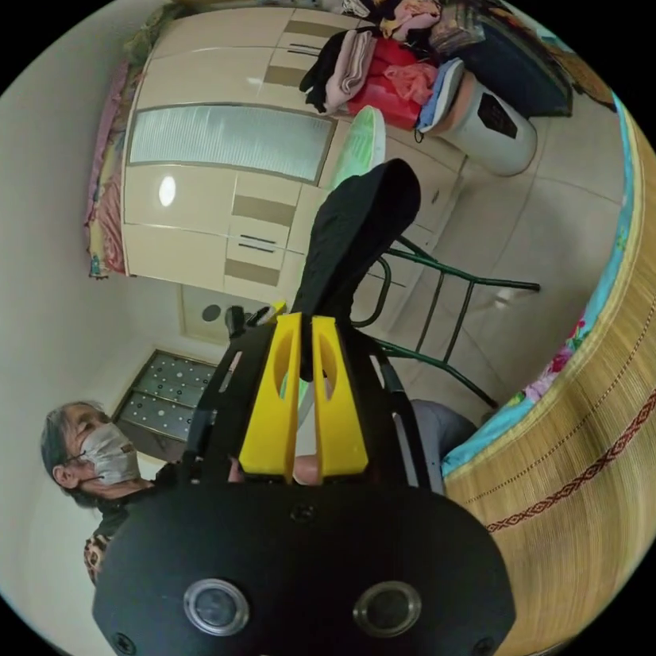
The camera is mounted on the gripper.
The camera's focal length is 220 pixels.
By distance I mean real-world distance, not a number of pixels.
Next, the distance between the spot at (x=164, y=168) and the spot at (x=221, y=227). Reply in plain English. The segment joining the spot at (x=164, y=168) and the spot at (x=221, y=227) has a length of 0.69 m.
Between the spot at (x=503, y=396) and the spot at (x=418, y=160), which is at greater depth? Reply in plain English. Of the spot at (x=503, y=396) and the spot at (x=418, y=160), the one sitting further away is the spot at (x=418, y=160).
From the camera, how far is the spot at (x=302, y=239)? Reply in plain English. The spot at (x=302, y=239) sits 1.51 m from the camera.
Is the spot at (x=202, y=283) at a shallower depth than the spot at (x=221, y=227)? no
please estimate depth for the spot at (x=210, y=170)
Reply in plain English. The spot at (x=210, y=170) lies at roughly 1.18 m from the camera.
